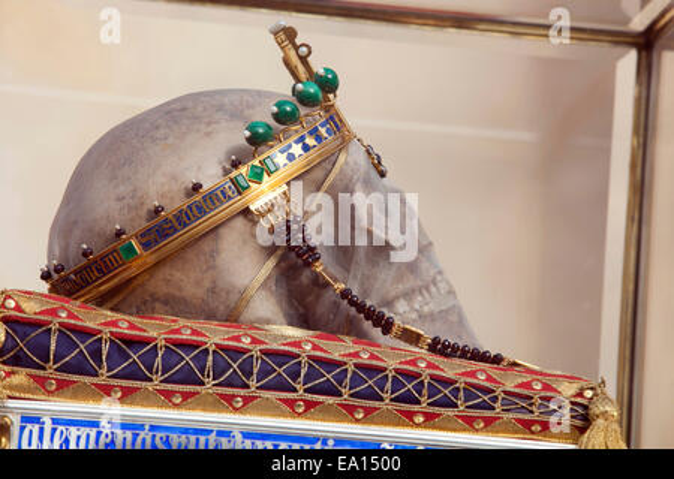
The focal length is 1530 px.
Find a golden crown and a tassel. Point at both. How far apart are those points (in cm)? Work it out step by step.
Golden crown: at (229, 189), depth: about 80.2 cm
Tassel: at (602, 424), depth: about 78.0 cm
Difference across the image: about 22.6 cm
Depth difference = 80.2 - 78.0 = 2.2 cm
Total distance = sqrt(difference across the image^2 + depth difference^2) = sqrt(22.6^2 + 2.2^2) = 22.7 cm
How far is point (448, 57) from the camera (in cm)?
99.1
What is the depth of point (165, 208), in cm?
80.1
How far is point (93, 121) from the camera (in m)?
0.912
